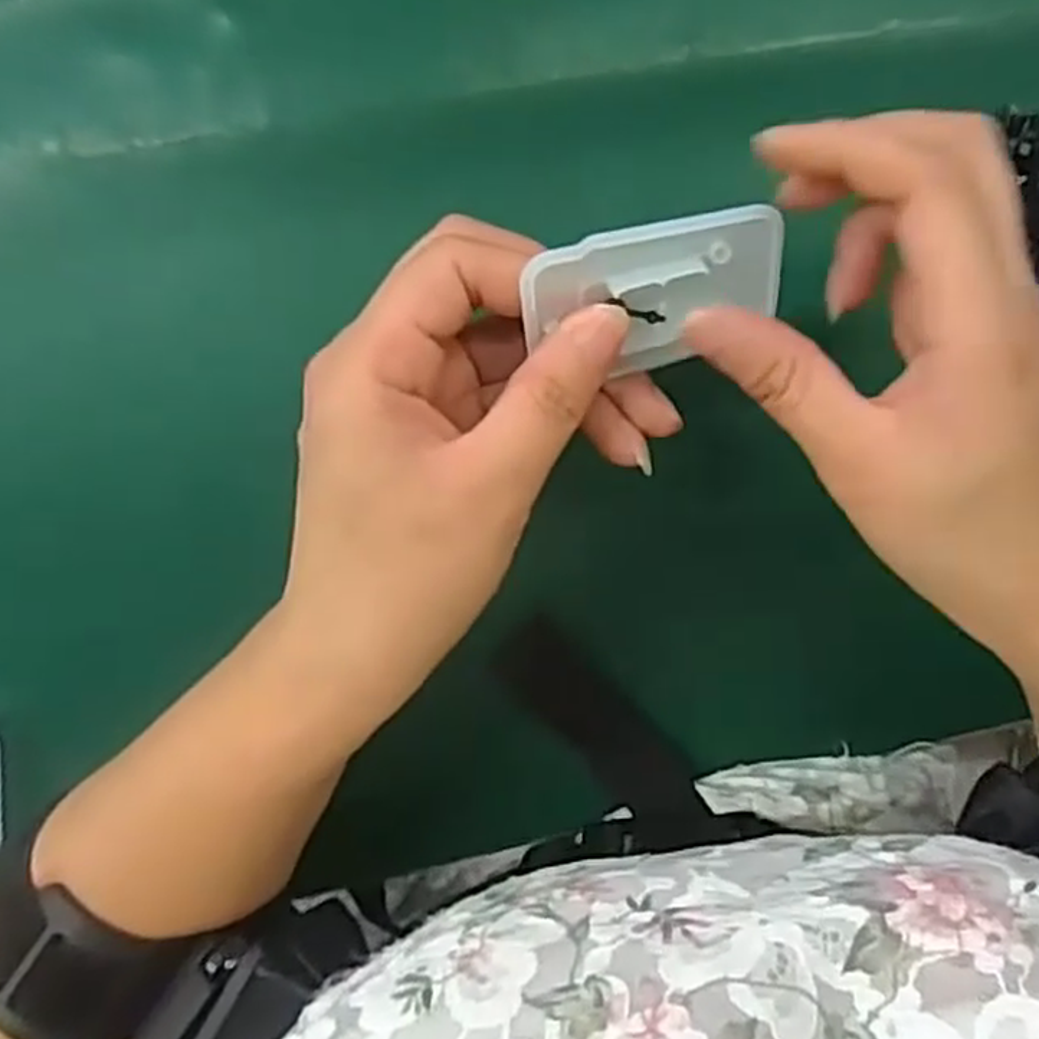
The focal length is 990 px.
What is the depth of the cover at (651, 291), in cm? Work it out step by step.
Opposite edges: (522, 321), (780, 274)
Real size ≈ 6.7 cm
Apparent size = √((780 − 522)² + (321 − 274)²) = 262 px
Depth = focal length × real size ÷ apparent size = 990 × 6.7 ÷ 262 = 25.3 cm
